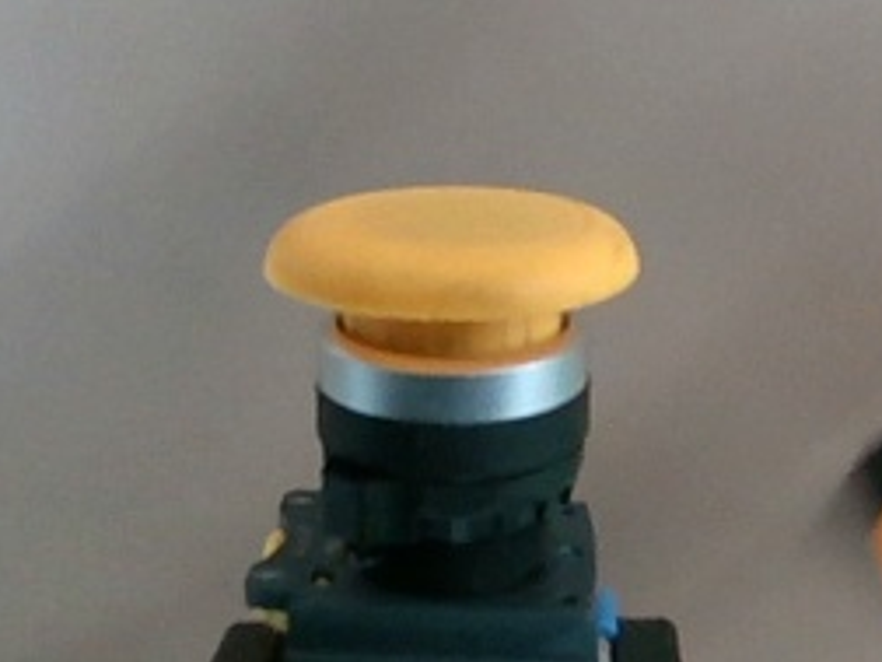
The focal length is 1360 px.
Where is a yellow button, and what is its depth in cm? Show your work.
Location: (432, 271)
Edge pixels: (267, 274), (635, 274)
Size in the image = 635 - 267 = 368 px
Real size ≈ 3.9 cm
Depth = focal length · real size / size in the image = 1360 · 3.9 / 368 = 14.4 cm
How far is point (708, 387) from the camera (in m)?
0.448
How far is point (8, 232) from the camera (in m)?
0.421
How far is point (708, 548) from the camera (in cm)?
47.4
